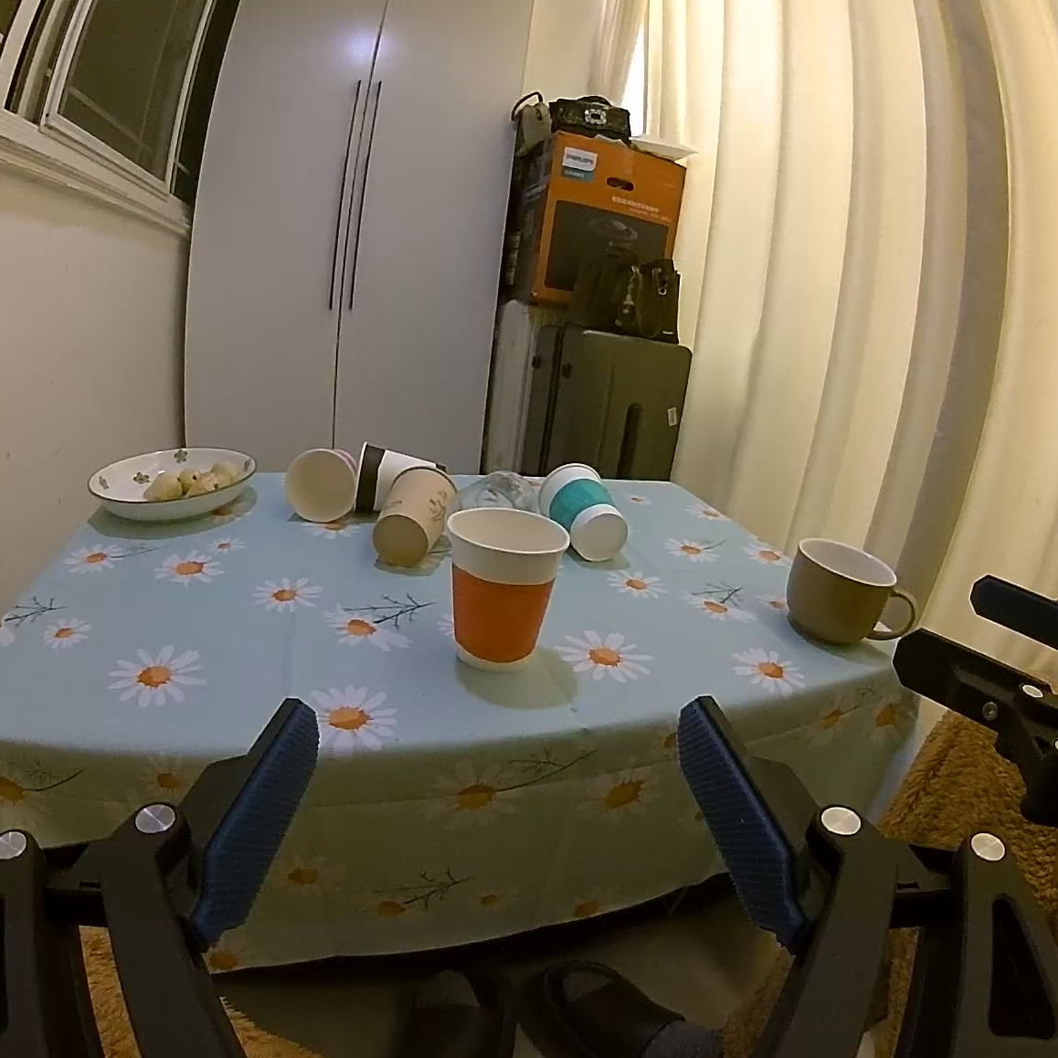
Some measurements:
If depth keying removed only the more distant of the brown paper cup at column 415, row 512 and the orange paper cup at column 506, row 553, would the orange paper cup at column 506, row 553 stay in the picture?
Yes.
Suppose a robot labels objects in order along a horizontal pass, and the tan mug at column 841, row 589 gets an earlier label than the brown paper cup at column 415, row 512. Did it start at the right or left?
Right.
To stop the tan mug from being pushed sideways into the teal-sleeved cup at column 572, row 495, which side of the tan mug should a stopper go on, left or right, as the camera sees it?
Left.
